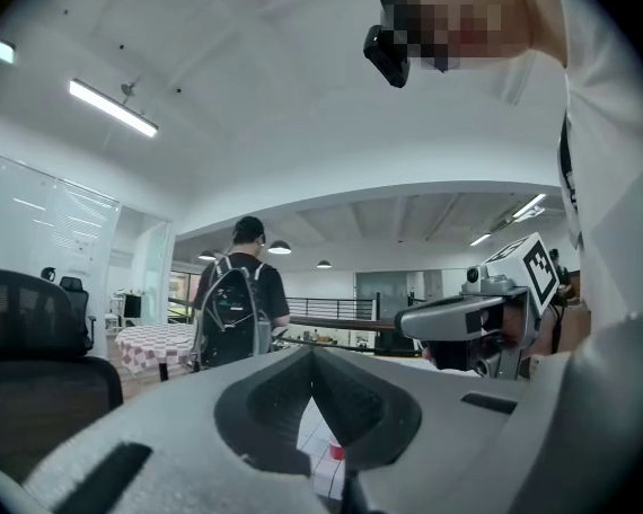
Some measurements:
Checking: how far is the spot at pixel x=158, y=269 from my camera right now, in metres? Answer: 2.179 metres.
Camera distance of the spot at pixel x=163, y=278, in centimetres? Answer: 219.9 centimetres.
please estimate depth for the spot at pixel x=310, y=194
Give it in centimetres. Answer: 169.4 centimetres.
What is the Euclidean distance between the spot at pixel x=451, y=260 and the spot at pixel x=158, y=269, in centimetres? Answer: 857.4 centimetres.
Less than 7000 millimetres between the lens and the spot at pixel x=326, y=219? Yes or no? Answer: Yes.
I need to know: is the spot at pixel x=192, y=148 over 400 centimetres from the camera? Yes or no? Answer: No.
